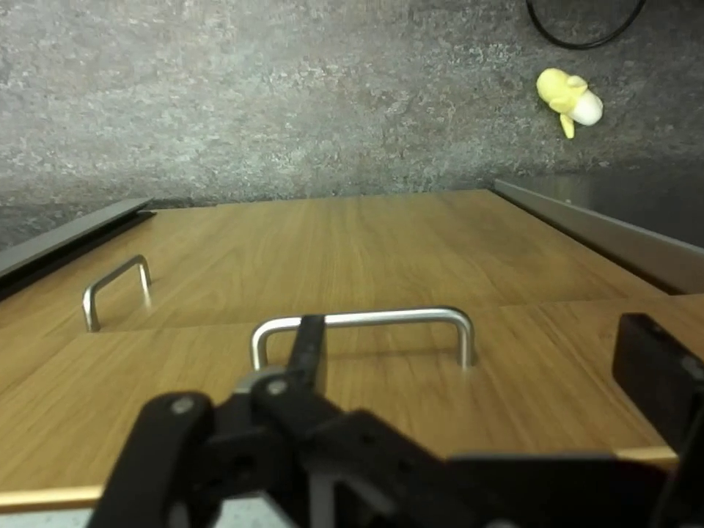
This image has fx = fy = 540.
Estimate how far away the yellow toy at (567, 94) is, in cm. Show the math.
Physical size ~ 11.4 cm
Edge pixels: (550, 68), (588, 125)
Size in the image = sqrt((588 - 550)**2 + (125 - 68)**2) = 69 px
Distance = focal length * physical size / size in the image = 540 * 11.4 / 69 = 89.2 cm
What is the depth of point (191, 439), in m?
0.098
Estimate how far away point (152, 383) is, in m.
0.259
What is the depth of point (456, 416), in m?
0.222
